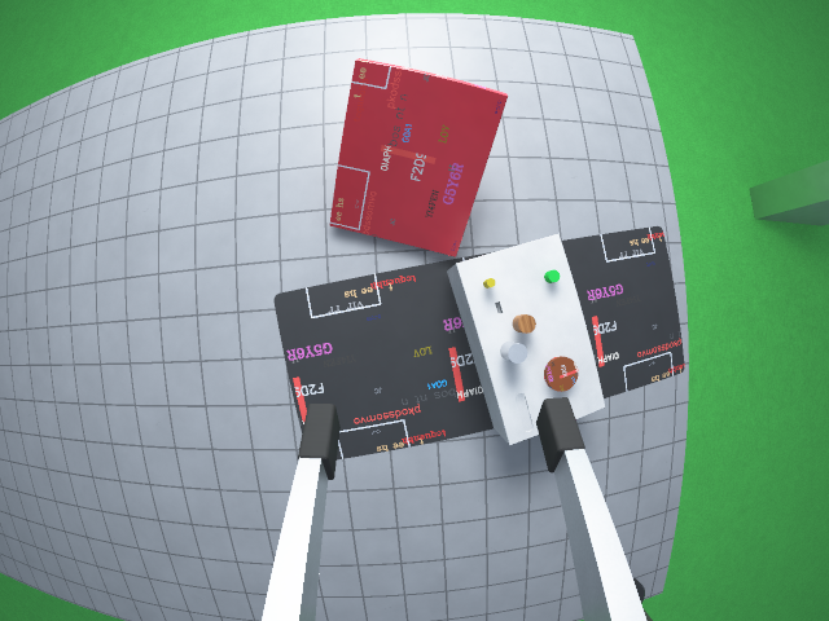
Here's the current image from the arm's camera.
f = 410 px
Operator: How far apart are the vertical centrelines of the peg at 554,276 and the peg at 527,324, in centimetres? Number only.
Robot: 5.7
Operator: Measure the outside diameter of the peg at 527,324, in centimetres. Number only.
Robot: 1.8
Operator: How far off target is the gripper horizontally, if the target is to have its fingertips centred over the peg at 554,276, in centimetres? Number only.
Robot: 16.1
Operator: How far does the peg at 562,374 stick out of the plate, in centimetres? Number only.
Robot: 0.8
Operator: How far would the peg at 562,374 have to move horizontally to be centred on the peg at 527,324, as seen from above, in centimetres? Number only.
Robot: 6.8
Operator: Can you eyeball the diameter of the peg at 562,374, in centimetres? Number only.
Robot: 3.6
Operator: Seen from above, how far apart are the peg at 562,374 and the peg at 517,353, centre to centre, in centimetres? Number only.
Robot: 6.1
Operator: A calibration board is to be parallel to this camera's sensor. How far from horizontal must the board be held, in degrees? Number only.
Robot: 3
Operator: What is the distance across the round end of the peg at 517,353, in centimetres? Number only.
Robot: 1.9
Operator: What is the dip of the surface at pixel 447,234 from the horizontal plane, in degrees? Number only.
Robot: 40
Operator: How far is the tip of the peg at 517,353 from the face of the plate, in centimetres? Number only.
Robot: 3.0
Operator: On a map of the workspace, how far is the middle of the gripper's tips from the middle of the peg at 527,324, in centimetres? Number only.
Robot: 11.4
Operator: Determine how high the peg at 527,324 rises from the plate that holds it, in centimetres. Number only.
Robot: 2.0
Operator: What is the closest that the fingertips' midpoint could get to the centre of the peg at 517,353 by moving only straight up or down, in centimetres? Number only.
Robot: 9.9
